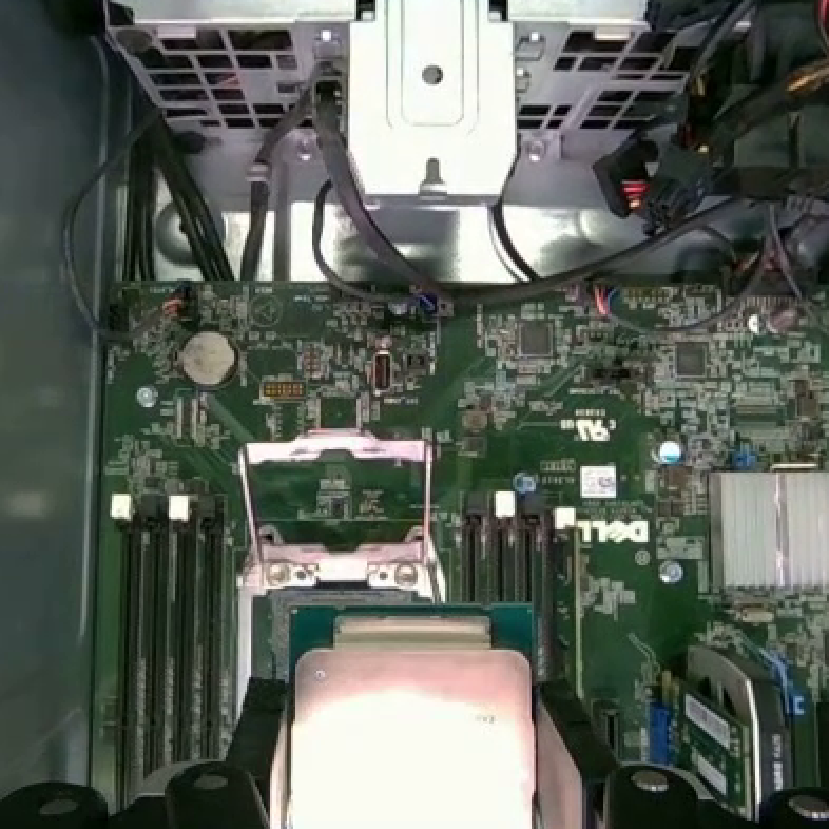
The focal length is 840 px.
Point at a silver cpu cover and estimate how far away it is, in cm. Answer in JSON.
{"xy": [777, 536], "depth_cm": 29.5}
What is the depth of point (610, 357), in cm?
31.4
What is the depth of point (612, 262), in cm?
30.5
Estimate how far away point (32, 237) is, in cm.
24.7
